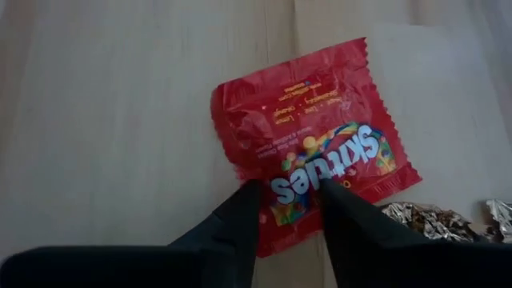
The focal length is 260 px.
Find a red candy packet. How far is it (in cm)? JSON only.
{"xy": [305, 125], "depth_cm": 10.7}
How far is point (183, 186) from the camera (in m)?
0.10
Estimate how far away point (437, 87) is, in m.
0.14
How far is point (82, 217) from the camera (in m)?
0.10
